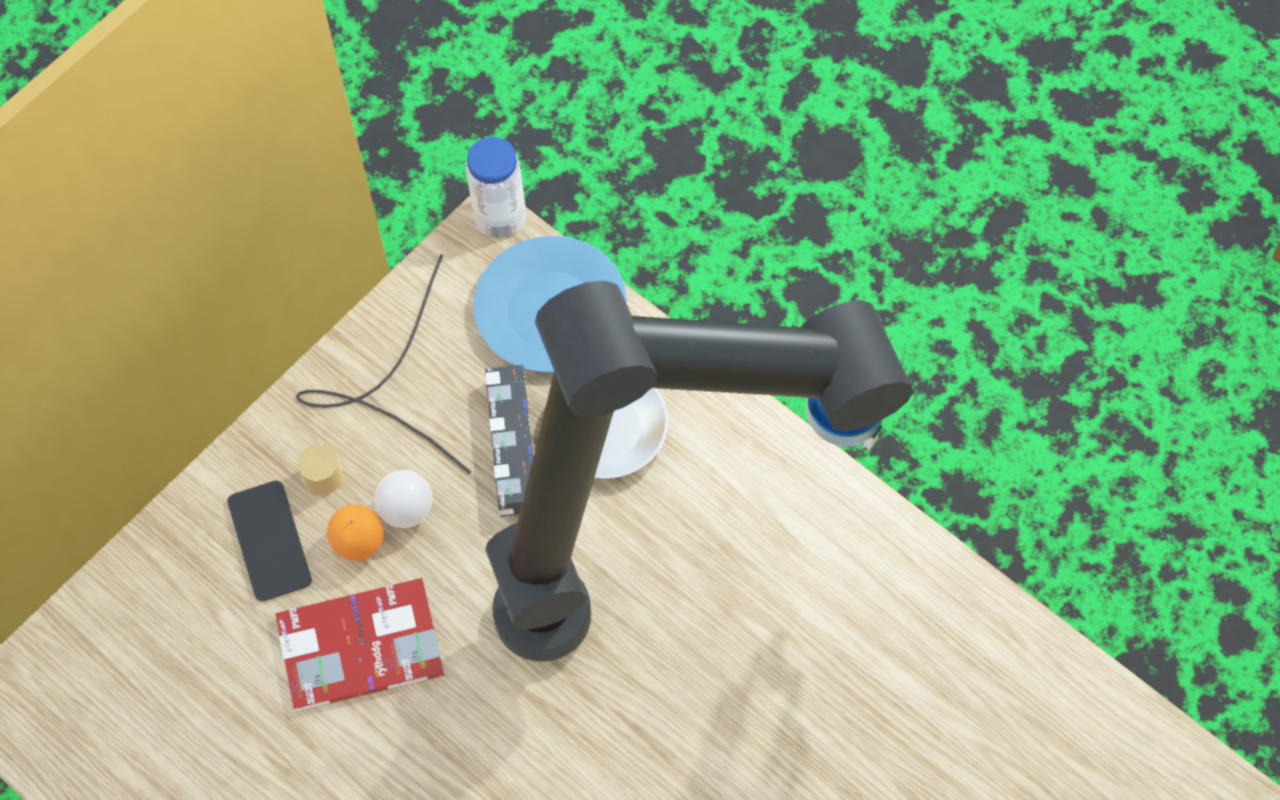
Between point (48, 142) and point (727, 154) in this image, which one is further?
point (727, 154)

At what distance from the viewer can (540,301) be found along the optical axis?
2.88 metres

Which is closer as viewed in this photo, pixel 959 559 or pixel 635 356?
pixel 635 356

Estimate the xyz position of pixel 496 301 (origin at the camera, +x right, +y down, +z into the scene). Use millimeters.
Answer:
(-180, -123, 2873)

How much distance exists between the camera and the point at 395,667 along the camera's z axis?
104.94 inches

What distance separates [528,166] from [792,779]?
1.45 metres

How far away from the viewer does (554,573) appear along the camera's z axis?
2.51m

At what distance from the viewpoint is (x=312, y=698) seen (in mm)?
2651

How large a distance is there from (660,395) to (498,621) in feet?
1.15

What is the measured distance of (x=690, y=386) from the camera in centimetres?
215.8

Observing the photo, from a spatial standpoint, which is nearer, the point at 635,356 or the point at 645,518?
the point at 635,356

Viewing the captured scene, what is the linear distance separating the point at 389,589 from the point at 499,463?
19.9cm

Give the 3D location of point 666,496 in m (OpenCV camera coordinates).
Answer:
(0.032, 0.116, 2.765)

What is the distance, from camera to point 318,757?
263.4 centimetres

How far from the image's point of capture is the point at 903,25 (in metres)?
3.86

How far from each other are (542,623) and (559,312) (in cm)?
57.1

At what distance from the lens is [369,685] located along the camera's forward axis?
2.66 m
